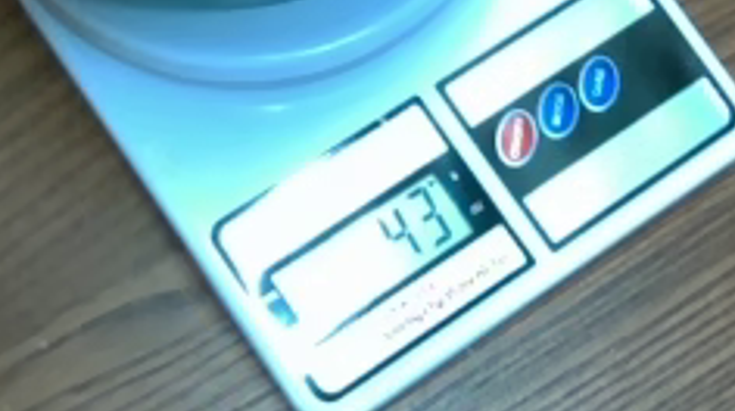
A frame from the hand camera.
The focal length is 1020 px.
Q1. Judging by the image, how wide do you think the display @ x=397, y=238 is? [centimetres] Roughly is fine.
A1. 2

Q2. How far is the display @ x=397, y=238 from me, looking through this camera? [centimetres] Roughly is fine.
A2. 27

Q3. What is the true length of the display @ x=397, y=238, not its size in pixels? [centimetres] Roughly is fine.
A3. 5

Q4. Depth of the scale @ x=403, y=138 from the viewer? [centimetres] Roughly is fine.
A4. 27

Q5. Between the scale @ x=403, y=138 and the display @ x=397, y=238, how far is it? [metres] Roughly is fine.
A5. 0.03

